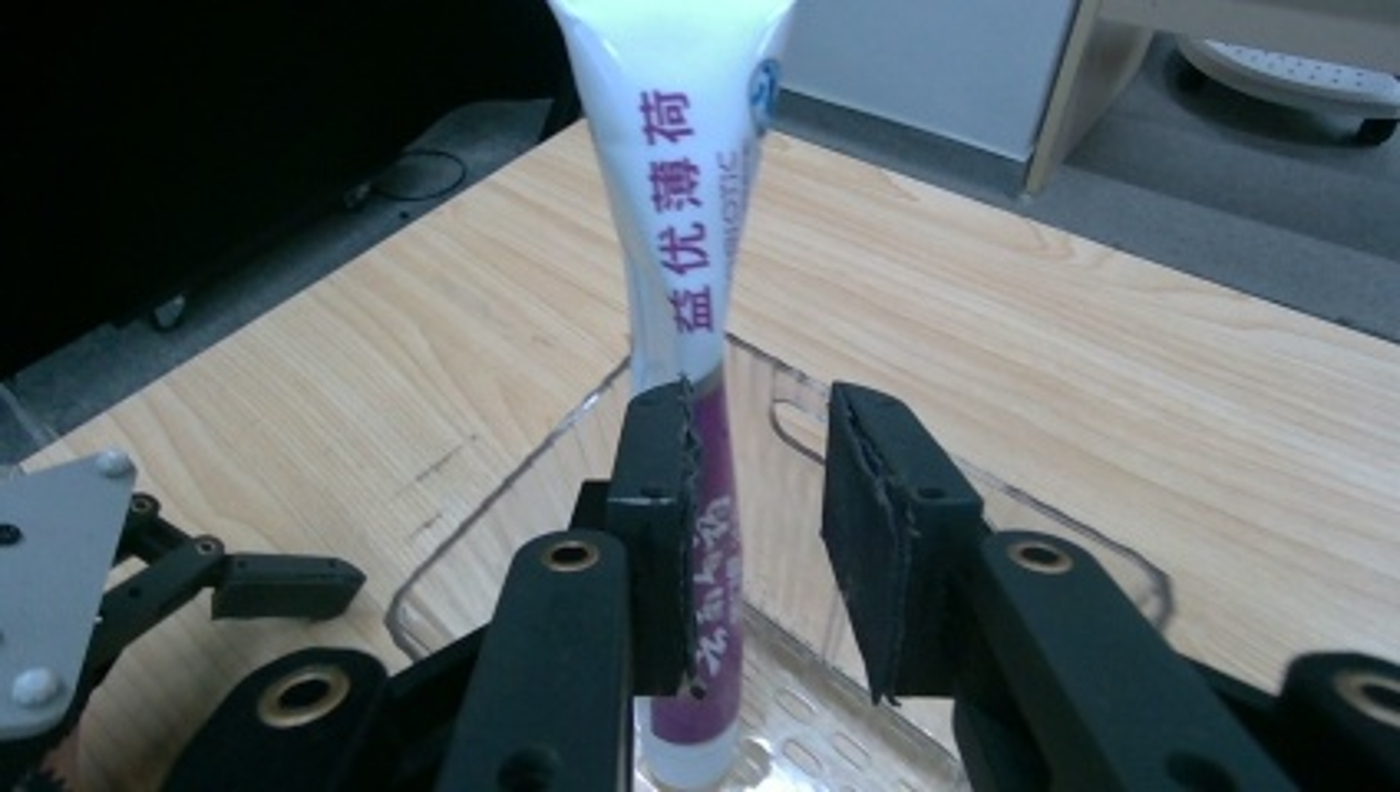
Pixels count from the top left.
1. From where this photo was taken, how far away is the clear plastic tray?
I'd estimate 214 mm.
